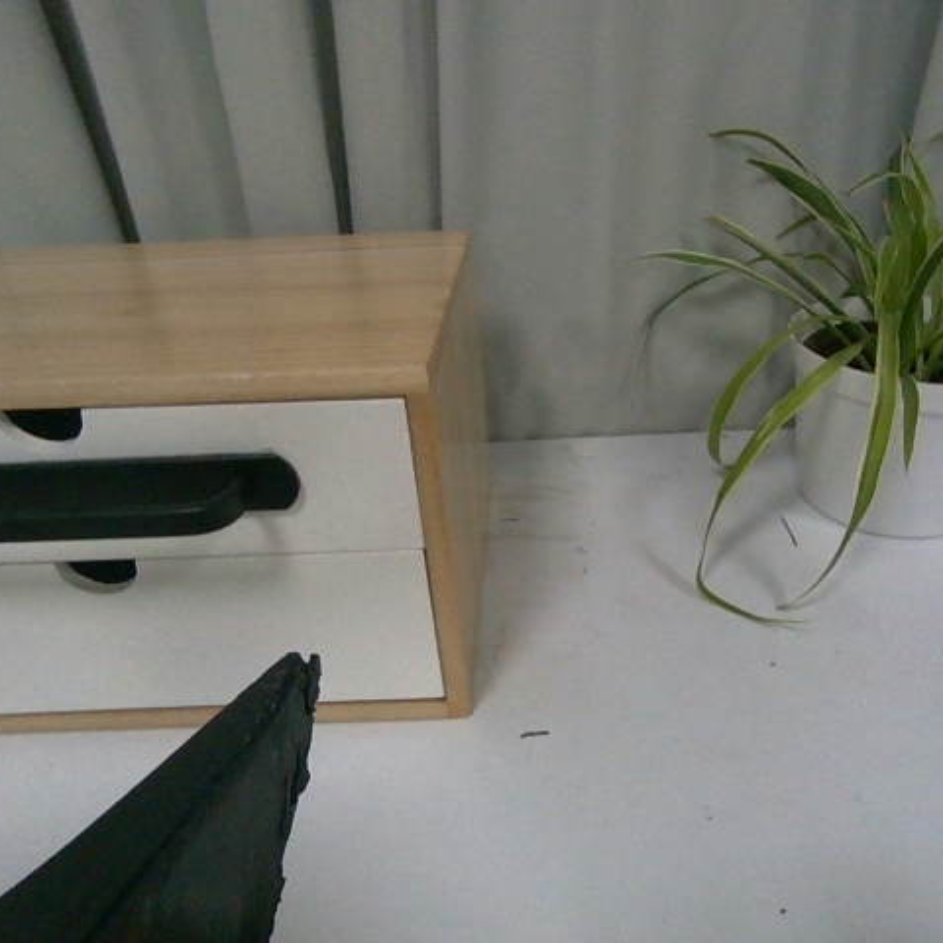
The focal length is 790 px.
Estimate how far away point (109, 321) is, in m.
0.407
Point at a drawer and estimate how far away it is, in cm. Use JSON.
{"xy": [6, 639], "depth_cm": 40.5}
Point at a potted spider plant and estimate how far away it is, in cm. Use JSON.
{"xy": [875, 437], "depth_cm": 47.4}
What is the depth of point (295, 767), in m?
0.093
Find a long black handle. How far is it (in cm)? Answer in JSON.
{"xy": [101, 499], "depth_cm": 33.6}
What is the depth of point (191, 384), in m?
0.333
